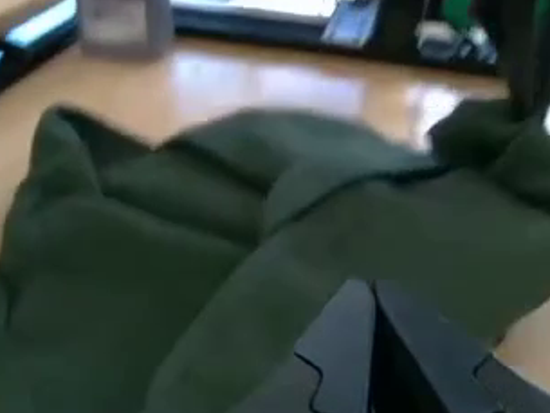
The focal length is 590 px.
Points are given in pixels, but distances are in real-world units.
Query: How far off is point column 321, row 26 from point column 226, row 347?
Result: Roughly 55.1 cm.
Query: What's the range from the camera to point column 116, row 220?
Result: Roughly 33.4 cm.
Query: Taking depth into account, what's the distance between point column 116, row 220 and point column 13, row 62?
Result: Roughly 34.3 cm.
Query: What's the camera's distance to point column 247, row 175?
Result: Roughly 38.2 cm.
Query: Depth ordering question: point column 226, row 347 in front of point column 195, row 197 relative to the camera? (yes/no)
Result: Yes.
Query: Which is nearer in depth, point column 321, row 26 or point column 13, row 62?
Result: Point column 13, row 62.
